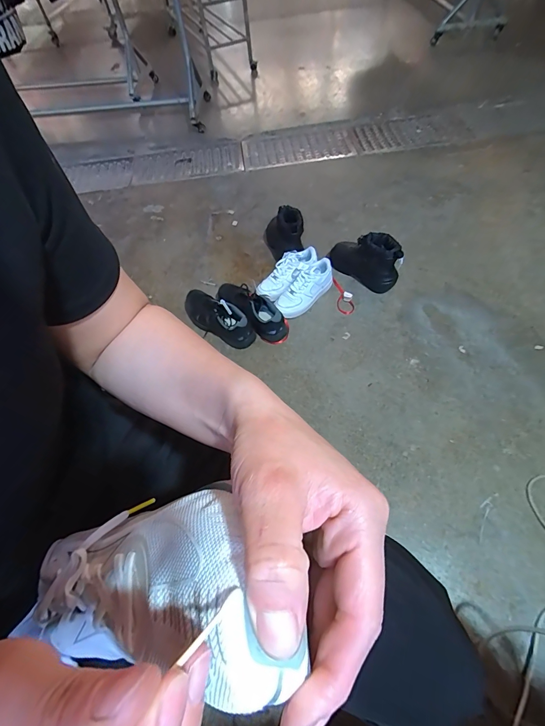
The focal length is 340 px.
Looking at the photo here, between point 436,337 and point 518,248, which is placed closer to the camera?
point 436,337

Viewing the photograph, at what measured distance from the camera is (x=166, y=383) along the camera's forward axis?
261 mm

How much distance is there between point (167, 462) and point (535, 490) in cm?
92.2

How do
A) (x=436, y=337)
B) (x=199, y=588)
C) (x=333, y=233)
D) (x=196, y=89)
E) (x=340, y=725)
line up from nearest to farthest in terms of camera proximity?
(x=199, y=588), (x=340, y=725), (x=436, y=337), (x=333, y=233), (x=196, y=89)

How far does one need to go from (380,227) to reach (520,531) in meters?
1.122

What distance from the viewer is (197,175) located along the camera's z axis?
1.786 meters

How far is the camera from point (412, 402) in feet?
3.269

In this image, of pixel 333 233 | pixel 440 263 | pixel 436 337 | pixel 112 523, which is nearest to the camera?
pixel 112 523

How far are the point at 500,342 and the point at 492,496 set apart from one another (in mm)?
501

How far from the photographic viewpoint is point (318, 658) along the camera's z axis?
0.138 m

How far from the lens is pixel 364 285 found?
1.261 m

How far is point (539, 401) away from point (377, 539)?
110.3 cm

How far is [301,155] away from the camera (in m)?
1.840

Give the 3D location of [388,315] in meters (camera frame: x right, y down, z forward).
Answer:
(0.401, -0.166, 1.181)

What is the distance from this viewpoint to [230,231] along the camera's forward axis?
148.0 cm

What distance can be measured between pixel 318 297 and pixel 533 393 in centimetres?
71.8

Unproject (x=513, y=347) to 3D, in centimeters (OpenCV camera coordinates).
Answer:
(76.8, -5.1, 108.5)

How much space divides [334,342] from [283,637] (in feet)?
3.466

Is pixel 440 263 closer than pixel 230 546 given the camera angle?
No

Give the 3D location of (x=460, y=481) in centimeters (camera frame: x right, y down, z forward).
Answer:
(48.7, 30.7, 88.1)

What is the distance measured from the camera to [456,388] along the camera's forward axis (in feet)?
3.367

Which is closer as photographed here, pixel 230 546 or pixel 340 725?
pixel 230 546

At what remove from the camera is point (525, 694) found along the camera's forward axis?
0.653 meters
